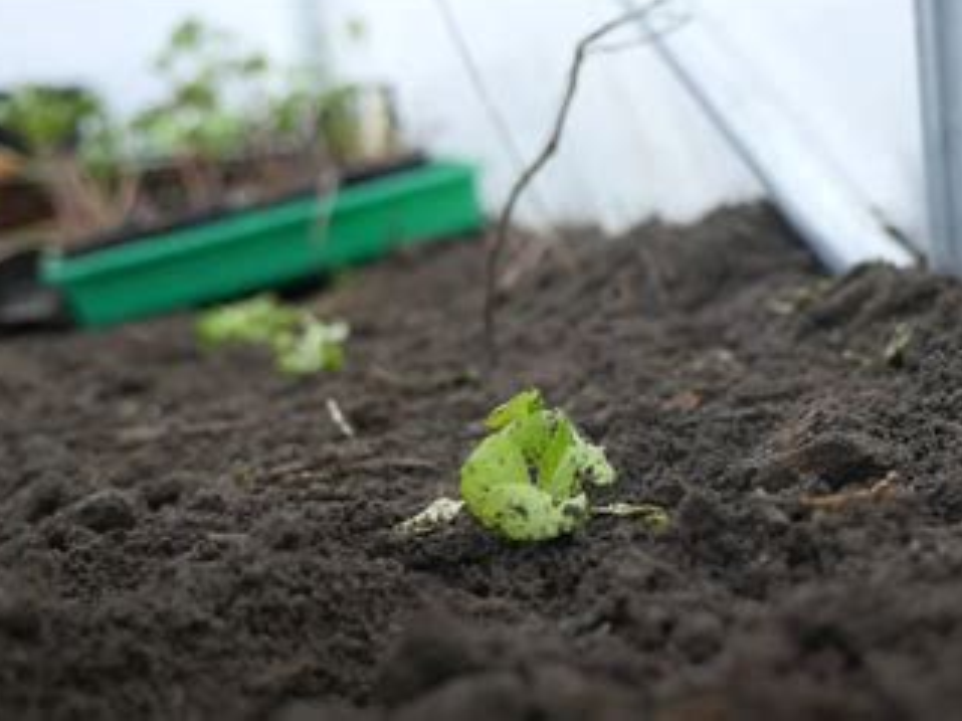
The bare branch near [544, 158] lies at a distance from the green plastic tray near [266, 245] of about 65 cm.
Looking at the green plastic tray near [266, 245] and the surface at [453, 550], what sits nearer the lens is the surface at [453, 550].
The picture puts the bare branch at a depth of 115 cm.
